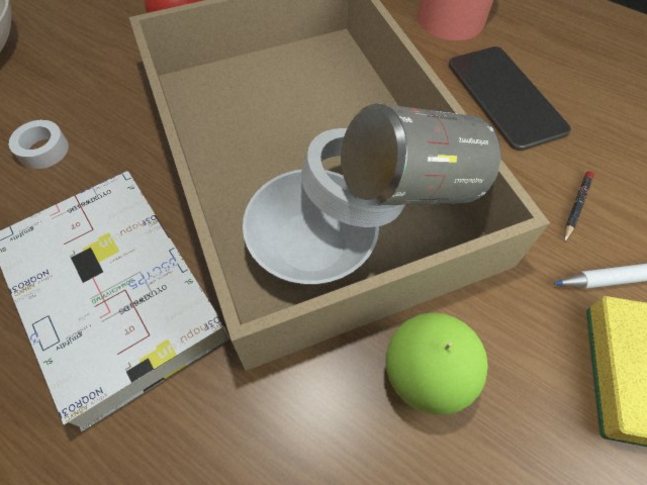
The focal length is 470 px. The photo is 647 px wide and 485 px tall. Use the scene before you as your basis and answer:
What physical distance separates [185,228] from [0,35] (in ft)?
1.064

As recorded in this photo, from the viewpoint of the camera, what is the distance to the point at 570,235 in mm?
455

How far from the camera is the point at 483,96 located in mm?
538

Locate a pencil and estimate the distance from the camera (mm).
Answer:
(578, 203), 465 mm

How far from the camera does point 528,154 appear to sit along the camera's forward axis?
50.7cm

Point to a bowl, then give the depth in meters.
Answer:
(302, 233), 0.444 meters

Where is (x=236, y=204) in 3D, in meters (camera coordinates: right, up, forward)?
(-0.087, 0.037, 0.464)

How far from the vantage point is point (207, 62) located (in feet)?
1.858

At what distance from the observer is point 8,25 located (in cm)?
53.8

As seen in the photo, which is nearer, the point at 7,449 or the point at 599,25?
the point at 7,449

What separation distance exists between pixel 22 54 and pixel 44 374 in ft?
1.416

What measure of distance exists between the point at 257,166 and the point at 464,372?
28.8 cm

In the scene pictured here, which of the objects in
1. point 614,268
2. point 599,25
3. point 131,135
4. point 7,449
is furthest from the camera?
point 599,25

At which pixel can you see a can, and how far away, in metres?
[418,157], 0.325 metres

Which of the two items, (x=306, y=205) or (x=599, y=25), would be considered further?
(x=599, y=25)

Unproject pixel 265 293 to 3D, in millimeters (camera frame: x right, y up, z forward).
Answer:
(-52, -45, 416)

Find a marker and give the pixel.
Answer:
[634,273]

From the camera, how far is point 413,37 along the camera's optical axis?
0.602 metres

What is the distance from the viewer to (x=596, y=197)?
47.9 cm

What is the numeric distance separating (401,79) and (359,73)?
0.073 m

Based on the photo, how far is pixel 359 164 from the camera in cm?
35.5
